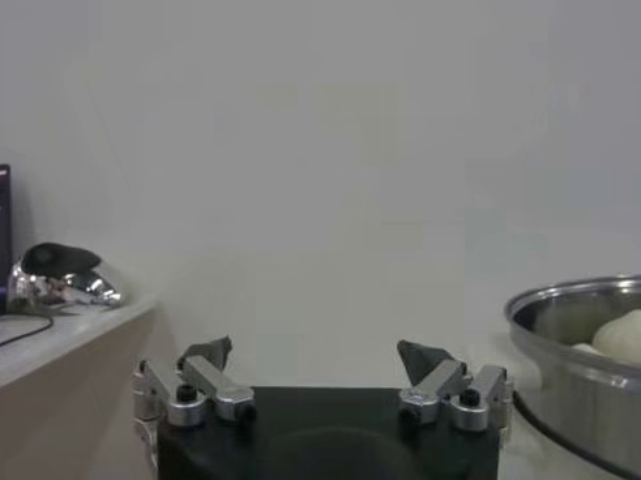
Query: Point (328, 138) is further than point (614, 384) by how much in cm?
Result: 44.4
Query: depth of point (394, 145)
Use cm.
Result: 70.0
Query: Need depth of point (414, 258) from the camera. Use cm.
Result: 70.0
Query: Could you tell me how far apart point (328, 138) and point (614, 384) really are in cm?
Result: 53.8
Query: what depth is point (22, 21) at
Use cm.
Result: 78.4
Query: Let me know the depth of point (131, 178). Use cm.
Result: 76.3
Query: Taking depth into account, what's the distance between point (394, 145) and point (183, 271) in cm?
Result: 42.2
